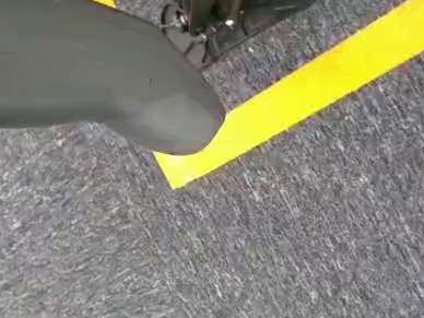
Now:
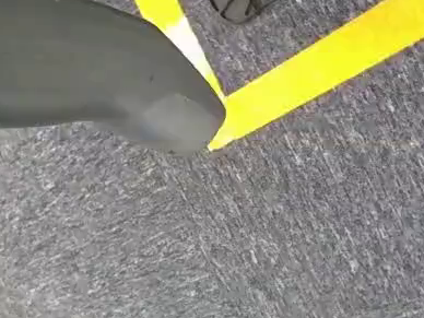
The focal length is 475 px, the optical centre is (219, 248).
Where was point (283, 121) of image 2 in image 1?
[241, 160]
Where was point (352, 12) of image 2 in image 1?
[300, 60]
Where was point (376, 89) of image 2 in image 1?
[326, 129]
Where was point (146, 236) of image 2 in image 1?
[113, 273]
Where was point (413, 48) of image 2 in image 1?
[357, 93]
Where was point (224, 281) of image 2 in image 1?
[190, 315]
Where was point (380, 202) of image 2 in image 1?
[336, 235]
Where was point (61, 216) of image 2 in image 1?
[28, 255]
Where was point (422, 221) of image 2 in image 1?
[375, 252]
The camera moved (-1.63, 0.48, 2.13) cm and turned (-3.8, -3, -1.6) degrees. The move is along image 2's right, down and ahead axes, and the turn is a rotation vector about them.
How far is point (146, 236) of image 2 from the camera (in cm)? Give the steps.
In image 1: (113, 273)
Lens distortion: small
With the camera's turn undone = (113, 273) rotated by (3.8, 3, 1.6) degrees = (139, 239)
Disparity in x = 139 − 146 = -7 px, too small to triangulate
Depth ≈ 82.5 cm
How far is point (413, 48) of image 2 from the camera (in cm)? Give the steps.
In image 1: (357, 93)
Lens distortion: small
With the camera's turn undone = (357, 93) rotated by (3.8, 3, 1.6) degrees = (393, 59)
Disparity in x = 393 − 413 = -20 px
Pixels from centre = 393 − 219 = 174 px
Depth = (focal length × move right − pixels from centre × move ahead) / disparity = (475 × (-1.63) − 174 × 2.13) / (-20) = (-774.25 − 370.62) / (-20) = -1144.87 / (-20) = 57.2 cm
